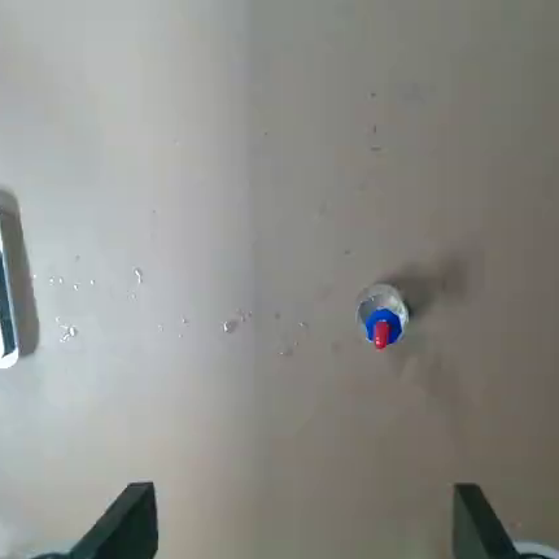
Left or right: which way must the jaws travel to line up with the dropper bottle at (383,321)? Right
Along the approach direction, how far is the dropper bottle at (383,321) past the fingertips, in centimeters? 32.6 centimeters
